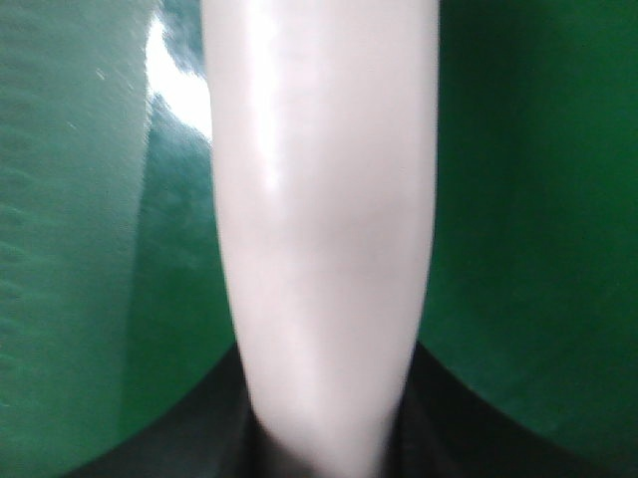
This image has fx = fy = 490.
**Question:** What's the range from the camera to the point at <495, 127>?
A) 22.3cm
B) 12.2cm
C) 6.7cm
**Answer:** A

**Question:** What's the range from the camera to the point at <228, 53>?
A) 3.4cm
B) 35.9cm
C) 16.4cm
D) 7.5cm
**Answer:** D

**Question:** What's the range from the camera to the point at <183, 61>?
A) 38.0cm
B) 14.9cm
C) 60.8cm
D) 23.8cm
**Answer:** D

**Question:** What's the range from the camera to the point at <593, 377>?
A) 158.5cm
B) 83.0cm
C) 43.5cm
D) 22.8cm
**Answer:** D

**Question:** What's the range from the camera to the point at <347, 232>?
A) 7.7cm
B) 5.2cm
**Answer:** A

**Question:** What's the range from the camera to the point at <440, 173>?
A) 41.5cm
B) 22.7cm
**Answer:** B

